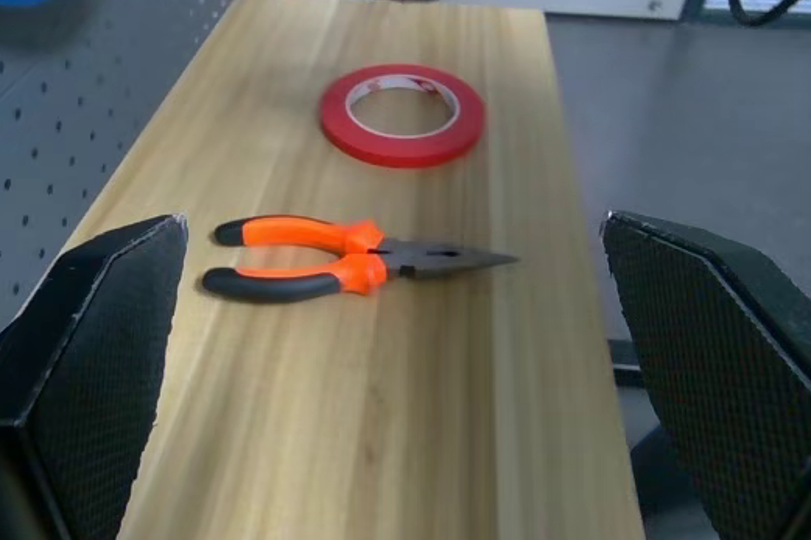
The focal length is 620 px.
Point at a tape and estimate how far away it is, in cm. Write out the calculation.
Pixel: (396, 151)
Endpoints: (321, 115), (483, 115)
Apparent size = 483 - 321 = 162 px
Real size ≈ 11.1 cm
Distance = focal length * real size / apparent size = 620 * 11.1 / 162 = 42.5 cm
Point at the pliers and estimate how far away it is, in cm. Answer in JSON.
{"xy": [372, 260], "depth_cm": 31.5}
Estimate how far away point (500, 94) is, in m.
0.46
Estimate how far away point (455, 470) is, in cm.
25.0
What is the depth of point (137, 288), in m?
0.08
